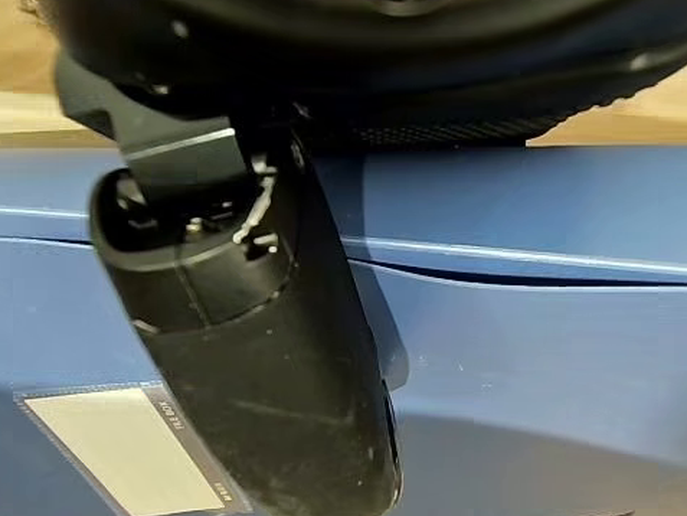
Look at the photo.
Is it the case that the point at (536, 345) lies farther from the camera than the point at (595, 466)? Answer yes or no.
no
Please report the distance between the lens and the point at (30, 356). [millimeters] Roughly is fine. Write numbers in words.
one hundred three millimetres
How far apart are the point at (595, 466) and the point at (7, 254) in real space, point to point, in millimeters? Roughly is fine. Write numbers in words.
one hundred forty-nine millimetres
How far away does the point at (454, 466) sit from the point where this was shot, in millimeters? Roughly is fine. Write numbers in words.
one hundred eighteen millimetres
